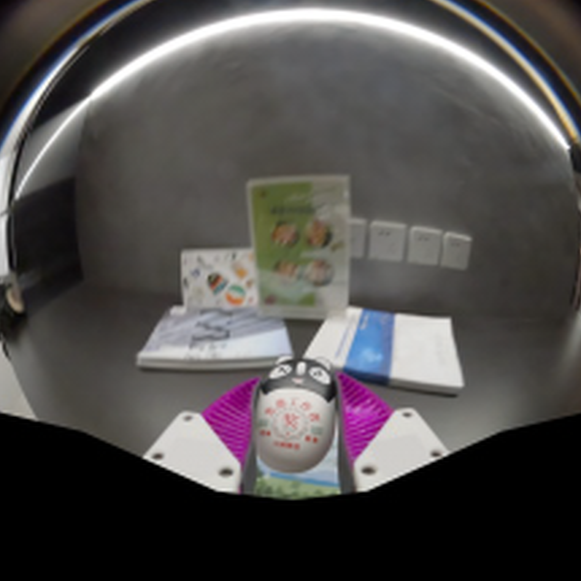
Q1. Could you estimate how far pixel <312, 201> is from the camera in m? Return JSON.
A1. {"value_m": 0.454}

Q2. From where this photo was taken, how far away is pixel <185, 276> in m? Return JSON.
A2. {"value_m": 0.583}

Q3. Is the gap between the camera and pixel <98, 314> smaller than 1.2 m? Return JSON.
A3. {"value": true}

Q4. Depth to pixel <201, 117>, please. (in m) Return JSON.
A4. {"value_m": 0.475}

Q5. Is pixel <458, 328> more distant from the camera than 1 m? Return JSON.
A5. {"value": false}

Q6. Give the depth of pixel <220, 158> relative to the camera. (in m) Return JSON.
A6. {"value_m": 0.514}

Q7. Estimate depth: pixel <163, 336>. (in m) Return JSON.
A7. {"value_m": 0.451}

